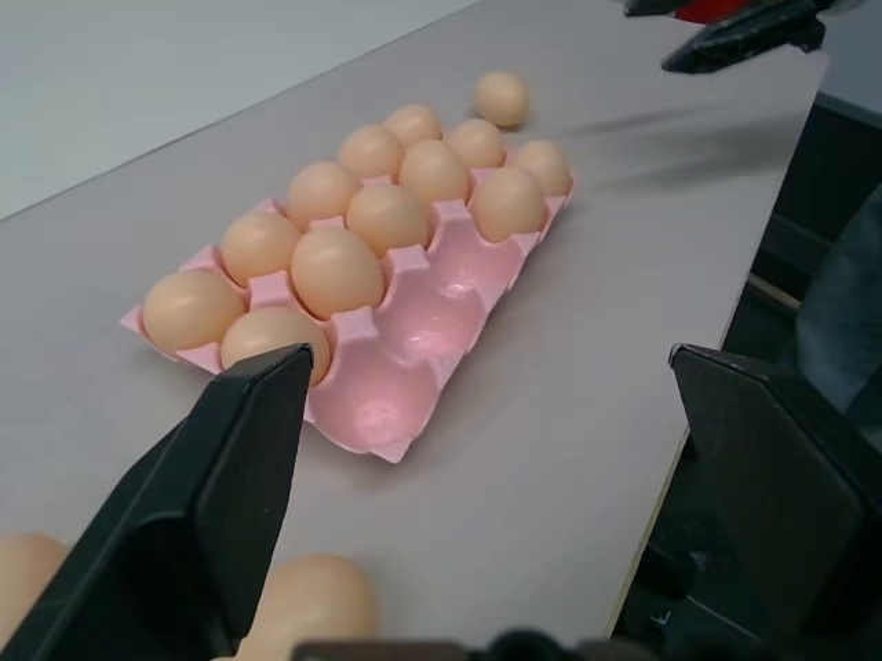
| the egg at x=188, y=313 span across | 1.5 in. |
